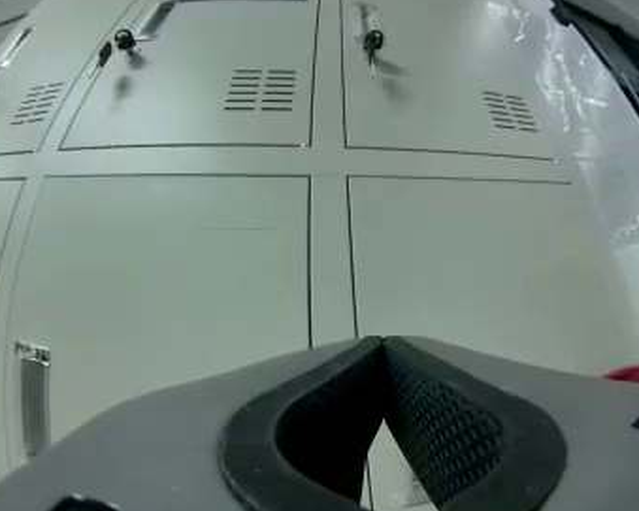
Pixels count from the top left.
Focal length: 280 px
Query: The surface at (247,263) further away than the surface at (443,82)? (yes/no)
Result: no
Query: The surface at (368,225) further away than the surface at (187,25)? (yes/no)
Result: no
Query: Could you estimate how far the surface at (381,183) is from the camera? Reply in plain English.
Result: Maybe 0.231 meters.
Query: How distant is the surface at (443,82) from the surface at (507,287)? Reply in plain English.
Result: 0.241 meters
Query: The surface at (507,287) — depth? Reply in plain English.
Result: Maybe 0.208 meters.
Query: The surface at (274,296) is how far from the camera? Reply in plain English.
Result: The depth is 0.205 meters.
